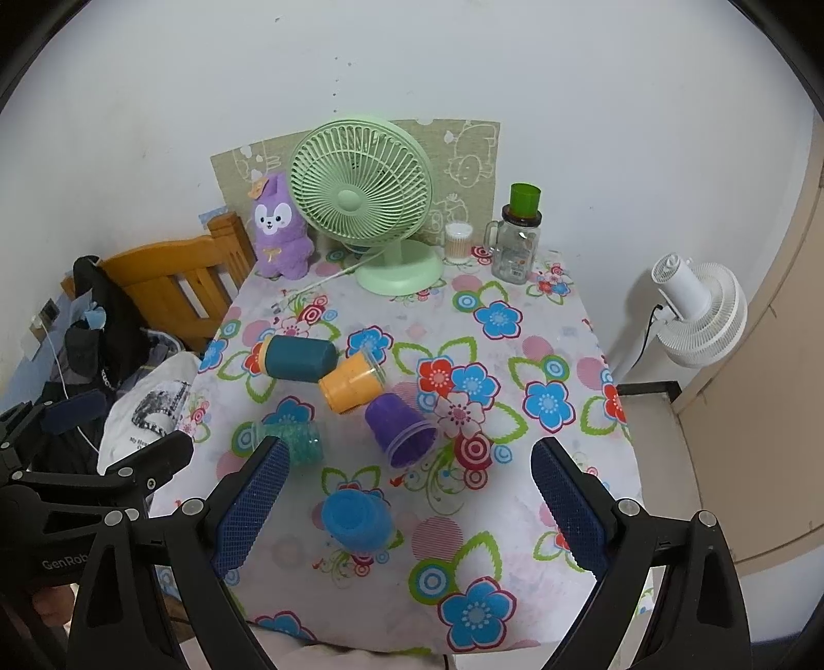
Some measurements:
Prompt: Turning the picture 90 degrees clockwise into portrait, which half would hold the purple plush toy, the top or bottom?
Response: top

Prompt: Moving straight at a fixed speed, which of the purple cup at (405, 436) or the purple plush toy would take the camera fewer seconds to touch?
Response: the purple cup

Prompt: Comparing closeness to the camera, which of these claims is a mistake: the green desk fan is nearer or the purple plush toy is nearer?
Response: the purple plush toy is nearer

